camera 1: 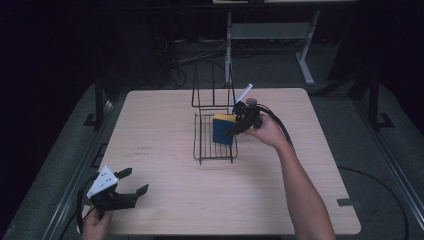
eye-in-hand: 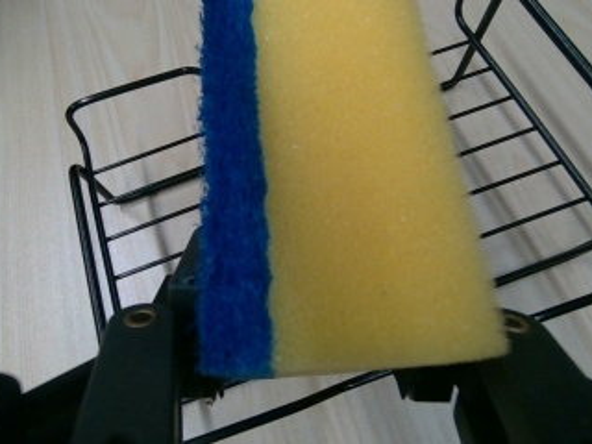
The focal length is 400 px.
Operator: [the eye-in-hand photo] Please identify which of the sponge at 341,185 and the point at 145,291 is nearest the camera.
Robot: sponge at 341,185
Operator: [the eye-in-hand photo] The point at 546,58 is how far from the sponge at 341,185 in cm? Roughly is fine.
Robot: 23
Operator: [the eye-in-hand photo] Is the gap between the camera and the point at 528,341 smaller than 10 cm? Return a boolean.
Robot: True
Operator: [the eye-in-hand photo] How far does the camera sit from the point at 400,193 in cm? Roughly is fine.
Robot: 6
